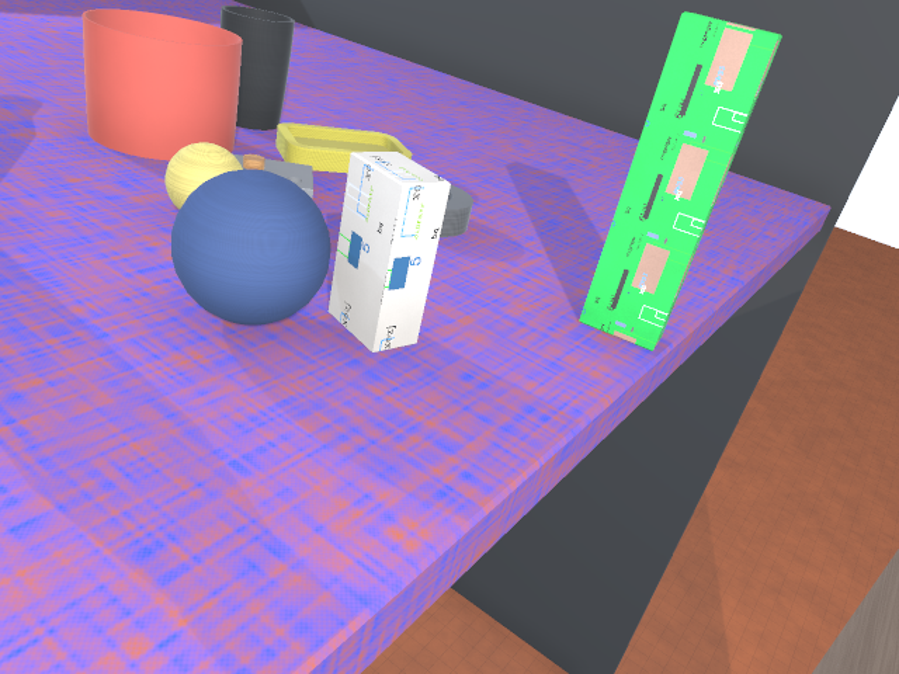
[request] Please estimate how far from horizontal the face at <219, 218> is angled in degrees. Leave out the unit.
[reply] 50
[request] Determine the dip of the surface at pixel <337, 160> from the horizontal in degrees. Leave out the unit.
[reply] 90
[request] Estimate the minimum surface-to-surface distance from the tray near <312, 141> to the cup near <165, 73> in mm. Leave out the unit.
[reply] 32
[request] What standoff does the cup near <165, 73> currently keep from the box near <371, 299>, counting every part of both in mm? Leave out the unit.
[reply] 213
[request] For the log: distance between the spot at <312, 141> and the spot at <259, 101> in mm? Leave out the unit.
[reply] 55
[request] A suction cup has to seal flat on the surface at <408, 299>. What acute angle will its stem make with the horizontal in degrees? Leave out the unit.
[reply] 0
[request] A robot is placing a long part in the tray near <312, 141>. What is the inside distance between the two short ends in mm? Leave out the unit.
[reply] 83
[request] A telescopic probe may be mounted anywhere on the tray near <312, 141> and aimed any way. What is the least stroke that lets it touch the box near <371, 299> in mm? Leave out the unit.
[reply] 205
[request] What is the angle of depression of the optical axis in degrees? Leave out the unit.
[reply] 28
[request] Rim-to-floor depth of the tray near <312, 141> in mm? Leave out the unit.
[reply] 9
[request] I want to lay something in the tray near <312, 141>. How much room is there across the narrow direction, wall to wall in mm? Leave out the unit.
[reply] 51
